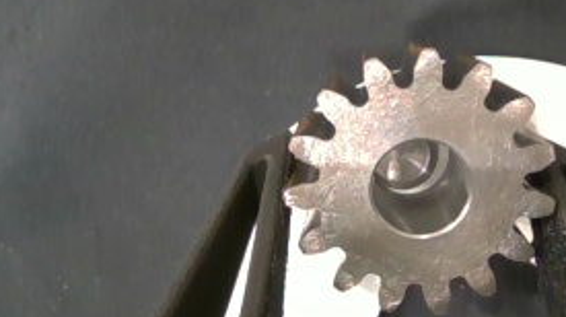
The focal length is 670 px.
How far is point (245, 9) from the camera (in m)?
0.15
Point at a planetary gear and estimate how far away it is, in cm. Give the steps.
Position in the image: (418, 196)
Endpoints: (418, 54), (418, 285)
Size in the image = 285 - 54 = 231 px
True size ≈ 3.7 cm
Distance from the camera = focal length * true size / size in the image = 670 * 3.7 / 231 = 10.7 cm
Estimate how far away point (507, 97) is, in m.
0.10
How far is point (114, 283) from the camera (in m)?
0.17
